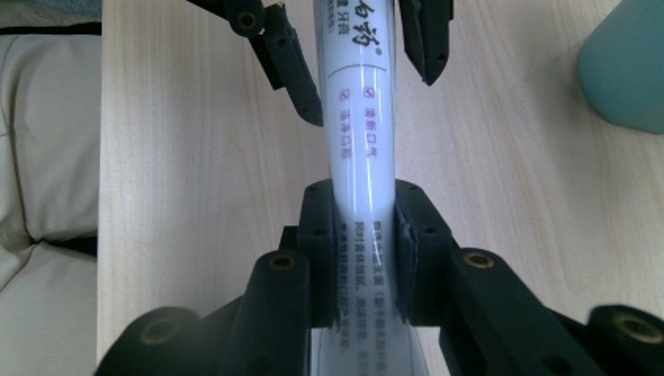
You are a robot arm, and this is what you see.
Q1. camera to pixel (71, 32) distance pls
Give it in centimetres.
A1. 30.3 centimetres

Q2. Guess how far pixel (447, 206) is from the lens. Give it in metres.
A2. 0.176 metres

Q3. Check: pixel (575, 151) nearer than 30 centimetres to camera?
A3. Yes

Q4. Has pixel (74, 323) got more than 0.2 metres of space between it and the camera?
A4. Yes

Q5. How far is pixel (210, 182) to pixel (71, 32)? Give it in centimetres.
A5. 25.1 centimetres

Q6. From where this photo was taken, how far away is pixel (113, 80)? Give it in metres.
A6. 0.191 metres

